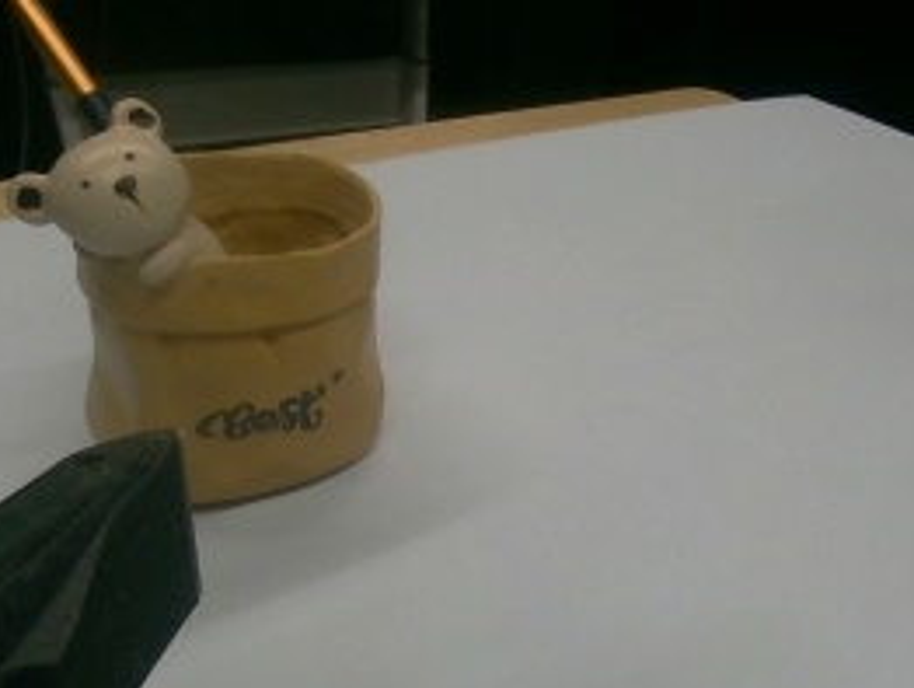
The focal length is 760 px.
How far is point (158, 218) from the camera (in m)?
0.158
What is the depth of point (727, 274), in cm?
35.2
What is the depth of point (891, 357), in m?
0.305
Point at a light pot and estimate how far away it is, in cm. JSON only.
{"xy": [238, 333], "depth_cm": 18.0}
